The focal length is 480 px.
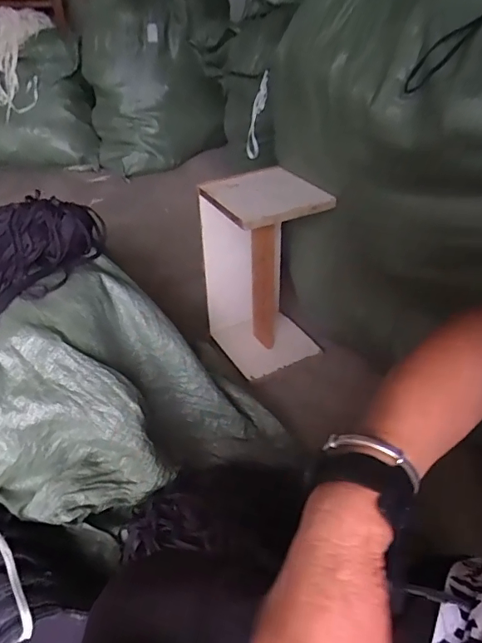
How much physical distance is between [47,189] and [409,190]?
2.116 meters

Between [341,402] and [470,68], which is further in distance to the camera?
[341,402]

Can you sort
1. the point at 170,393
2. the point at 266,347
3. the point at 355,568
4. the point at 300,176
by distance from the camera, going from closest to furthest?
the point at 355,568 → the point at 170,393 → the point at 300,176 → the point at 266,347

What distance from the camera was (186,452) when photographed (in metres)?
0.896

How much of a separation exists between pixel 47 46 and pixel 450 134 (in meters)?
2.190

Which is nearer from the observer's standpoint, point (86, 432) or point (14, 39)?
point (86, 432)

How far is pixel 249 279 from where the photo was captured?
1146 millimetres

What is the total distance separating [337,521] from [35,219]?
0.732 metres

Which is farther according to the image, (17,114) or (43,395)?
(17,114)

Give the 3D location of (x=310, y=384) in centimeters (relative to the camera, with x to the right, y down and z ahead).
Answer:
(16.4, 14.8, 112.4)

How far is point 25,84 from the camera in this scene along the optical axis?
2147mm

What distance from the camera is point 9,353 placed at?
697 millimetres

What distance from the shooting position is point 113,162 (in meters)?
2.491

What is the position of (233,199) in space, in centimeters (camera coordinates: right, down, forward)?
(-1.5, -26.0, 101.5)

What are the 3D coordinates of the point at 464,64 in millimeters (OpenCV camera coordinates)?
(295, -340, 630)

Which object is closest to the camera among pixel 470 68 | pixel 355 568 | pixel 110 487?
pixel 355 568

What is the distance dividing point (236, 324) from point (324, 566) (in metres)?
0.997

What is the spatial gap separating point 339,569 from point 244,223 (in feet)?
2.320

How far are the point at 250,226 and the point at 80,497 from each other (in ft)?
1.780

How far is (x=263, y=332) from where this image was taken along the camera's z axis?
1.186m

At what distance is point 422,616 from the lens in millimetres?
331

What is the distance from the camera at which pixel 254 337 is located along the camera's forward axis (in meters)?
1.233

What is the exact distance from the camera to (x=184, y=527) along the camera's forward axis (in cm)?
66.8
